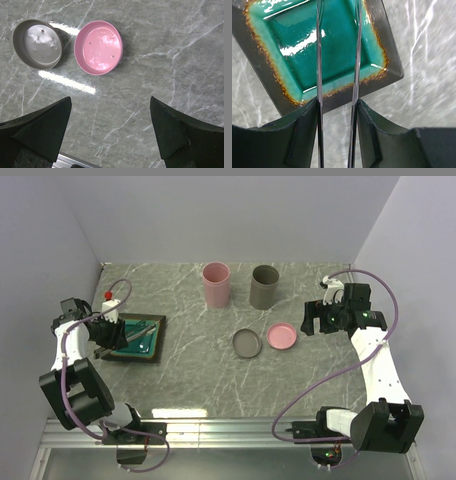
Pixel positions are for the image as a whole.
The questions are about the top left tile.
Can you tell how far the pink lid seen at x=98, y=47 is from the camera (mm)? 310 mm
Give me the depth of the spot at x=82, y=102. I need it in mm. 345 mm
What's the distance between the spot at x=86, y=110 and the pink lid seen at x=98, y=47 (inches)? 6.2 in
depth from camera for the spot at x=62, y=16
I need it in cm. 32.1 cm
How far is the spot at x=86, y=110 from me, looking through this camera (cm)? 34.6 cm
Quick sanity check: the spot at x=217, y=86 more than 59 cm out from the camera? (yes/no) No
